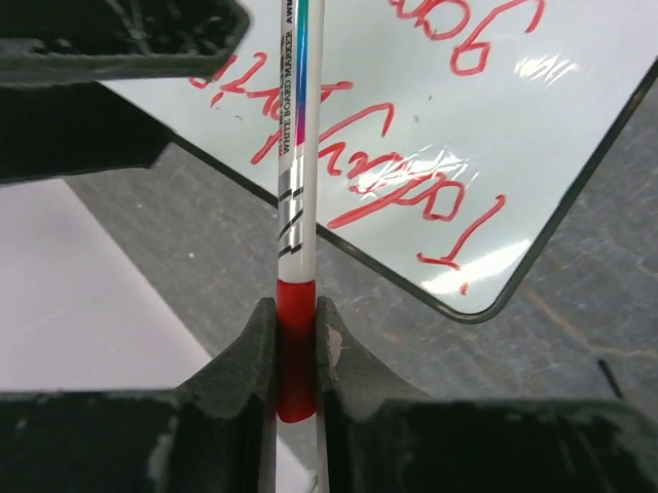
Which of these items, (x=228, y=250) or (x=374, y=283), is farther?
(x=228, y=250)

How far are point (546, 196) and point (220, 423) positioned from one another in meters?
0.24

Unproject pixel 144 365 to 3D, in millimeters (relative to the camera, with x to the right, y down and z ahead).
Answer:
(-296, 190, 693)

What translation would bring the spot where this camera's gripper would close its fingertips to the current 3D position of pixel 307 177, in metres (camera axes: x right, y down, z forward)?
(0.005, -0.037, -0.037)

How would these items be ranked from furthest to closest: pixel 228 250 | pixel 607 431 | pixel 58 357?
1. pixel 58 357
2. pixel 228 250
3. pixel 607 431

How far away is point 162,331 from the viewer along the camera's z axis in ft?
2.39

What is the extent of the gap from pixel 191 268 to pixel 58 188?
26.0 centimetres

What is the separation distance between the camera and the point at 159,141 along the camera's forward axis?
0.14m

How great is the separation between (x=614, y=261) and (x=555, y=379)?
0.488 ft

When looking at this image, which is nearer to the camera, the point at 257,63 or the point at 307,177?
the point at 307,177

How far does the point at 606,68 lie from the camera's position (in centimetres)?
23.5

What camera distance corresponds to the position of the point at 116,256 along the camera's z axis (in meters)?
0.70

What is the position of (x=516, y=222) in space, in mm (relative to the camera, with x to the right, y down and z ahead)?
(97, -13, 237)

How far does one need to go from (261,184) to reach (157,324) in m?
0.56

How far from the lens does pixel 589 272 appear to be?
367 mm

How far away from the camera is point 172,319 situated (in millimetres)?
733

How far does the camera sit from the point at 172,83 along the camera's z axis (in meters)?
0.26

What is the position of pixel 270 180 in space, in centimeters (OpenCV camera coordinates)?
(-3.3, -3.8, 25.1)

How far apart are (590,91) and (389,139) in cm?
10.5

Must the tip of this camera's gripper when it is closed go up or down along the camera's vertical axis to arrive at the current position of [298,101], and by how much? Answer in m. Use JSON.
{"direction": "up", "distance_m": 0.055}

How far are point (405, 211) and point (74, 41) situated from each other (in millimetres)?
195

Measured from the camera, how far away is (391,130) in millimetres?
245

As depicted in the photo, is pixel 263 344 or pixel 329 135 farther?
pixel 329 135

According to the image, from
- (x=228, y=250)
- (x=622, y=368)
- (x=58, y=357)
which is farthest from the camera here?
(x=58, y=357)

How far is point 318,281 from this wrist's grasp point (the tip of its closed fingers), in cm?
37.1

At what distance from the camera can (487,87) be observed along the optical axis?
24.1 centimetres

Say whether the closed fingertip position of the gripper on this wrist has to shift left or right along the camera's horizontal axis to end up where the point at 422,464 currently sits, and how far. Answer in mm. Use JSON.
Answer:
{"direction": "right", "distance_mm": 17}
